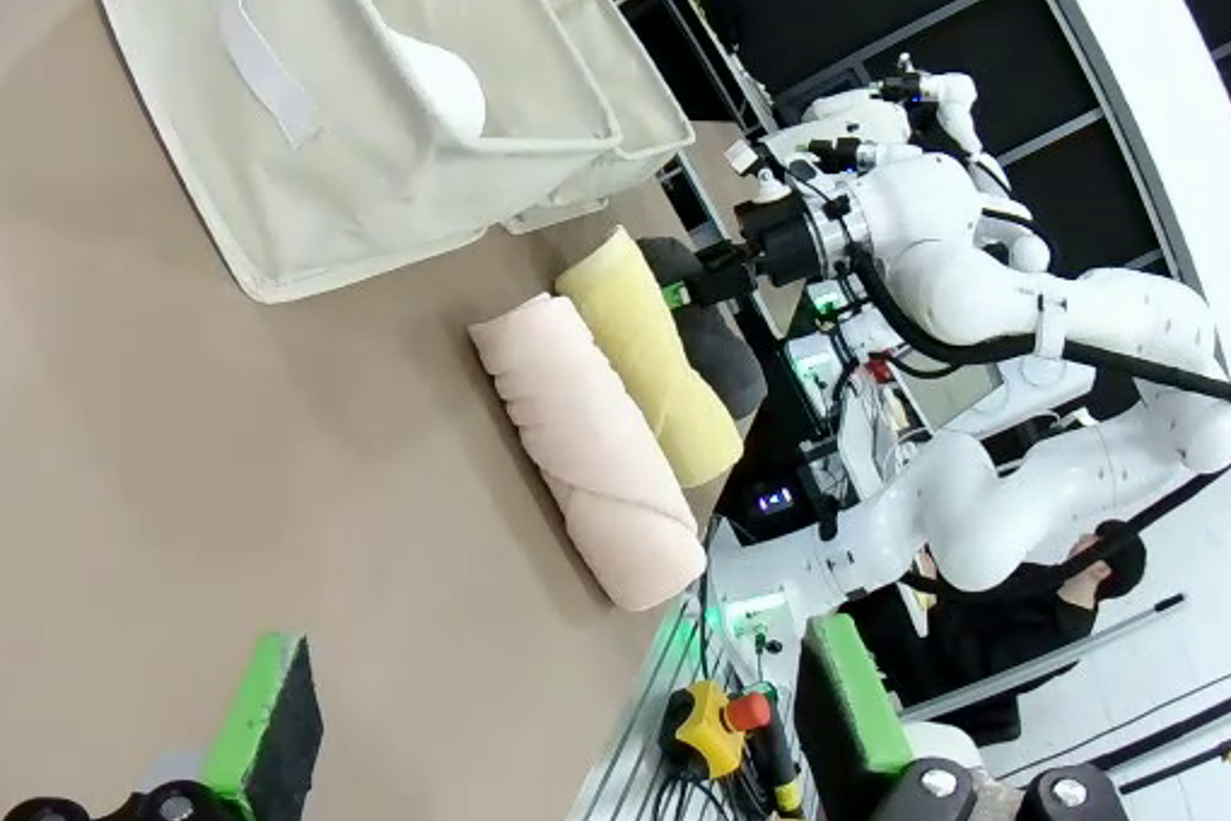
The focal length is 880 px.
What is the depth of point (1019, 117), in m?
3.798
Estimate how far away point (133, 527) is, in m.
0.304
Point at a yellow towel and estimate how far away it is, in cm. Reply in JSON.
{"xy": [611, 288], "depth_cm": 69.6}
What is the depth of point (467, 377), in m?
0.552
